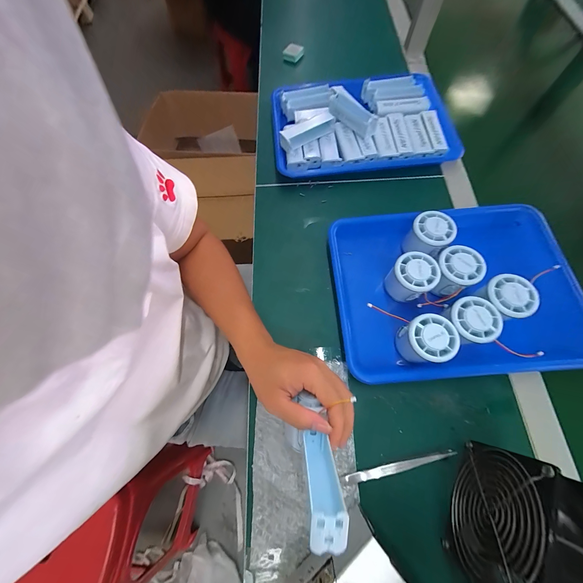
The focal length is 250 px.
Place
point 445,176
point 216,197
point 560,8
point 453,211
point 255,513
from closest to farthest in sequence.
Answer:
1. point 255,513
2. point 453,211
3. point 445,176
4. point 216,197
5. point 560,8

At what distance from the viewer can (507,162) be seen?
2.569ft

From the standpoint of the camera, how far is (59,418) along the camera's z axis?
199 millimetres

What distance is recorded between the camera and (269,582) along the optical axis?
0.268m

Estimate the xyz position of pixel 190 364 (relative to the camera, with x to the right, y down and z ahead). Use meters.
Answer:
(-0.145, 0.104, 0.360)

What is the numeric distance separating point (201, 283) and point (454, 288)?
35.5 cm

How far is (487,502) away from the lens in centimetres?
24.5

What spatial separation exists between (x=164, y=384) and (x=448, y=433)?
0.364 metres

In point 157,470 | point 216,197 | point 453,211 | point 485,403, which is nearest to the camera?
point 485,403

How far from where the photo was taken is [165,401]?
32.3 centimetres

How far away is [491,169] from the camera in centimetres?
81.2

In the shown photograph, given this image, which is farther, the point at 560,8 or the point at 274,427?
the point at 560,8

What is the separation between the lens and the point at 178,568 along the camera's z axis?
0.811m

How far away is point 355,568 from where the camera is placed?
0.214m

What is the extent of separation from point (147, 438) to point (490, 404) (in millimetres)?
430

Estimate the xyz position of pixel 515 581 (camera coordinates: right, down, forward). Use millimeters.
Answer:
(175, 226, 197)

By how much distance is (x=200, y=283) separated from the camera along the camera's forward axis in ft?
1.157

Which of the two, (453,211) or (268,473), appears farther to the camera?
(453,211)

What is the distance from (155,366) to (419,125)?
0.613 metres

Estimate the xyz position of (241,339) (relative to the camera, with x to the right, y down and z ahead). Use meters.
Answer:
(-0.062, 0.060, 0.313)

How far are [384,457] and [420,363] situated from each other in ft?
0.408

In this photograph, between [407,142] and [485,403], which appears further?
[407,142]

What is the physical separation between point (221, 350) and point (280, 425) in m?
0.171
